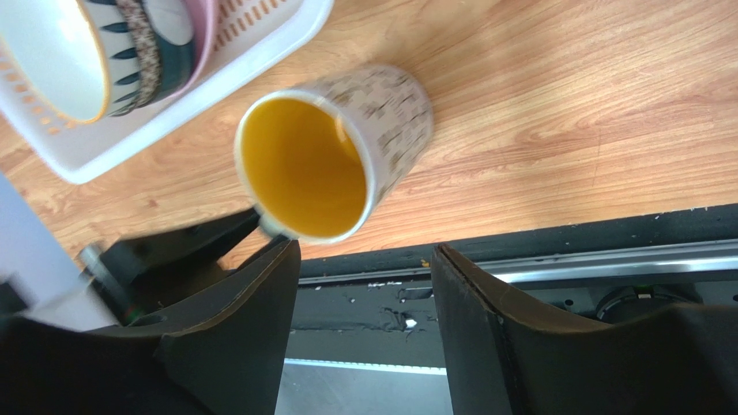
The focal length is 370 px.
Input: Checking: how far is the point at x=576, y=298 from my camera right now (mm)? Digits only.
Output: 298
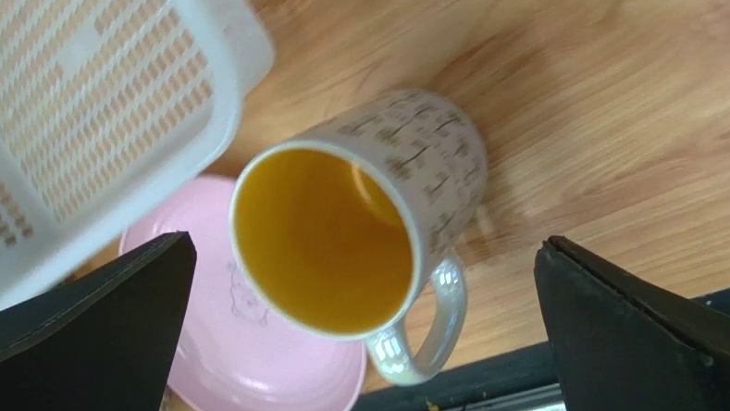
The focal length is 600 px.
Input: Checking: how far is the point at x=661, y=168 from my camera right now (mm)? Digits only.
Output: 293
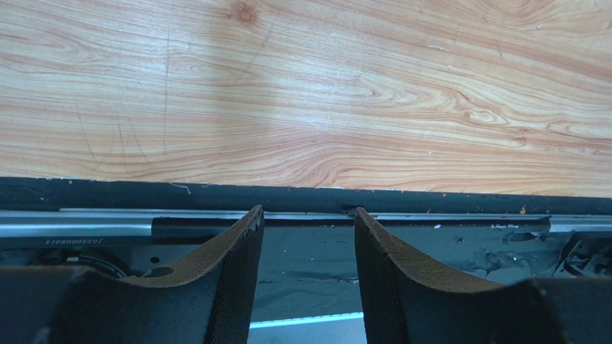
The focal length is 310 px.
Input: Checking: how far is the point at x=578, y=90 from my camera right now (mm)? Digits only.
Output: 266
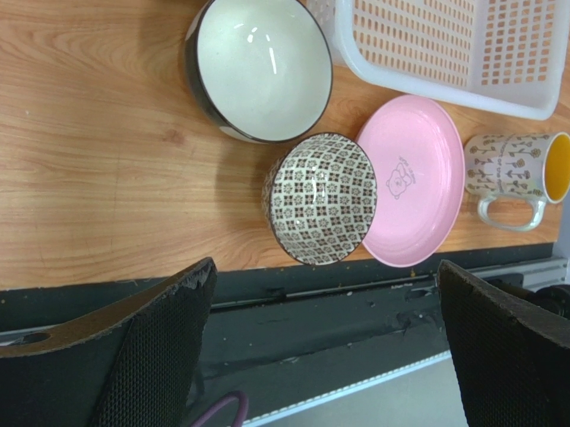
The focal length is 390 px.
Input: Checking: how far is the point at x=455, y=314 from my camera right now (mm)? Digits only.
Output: 122
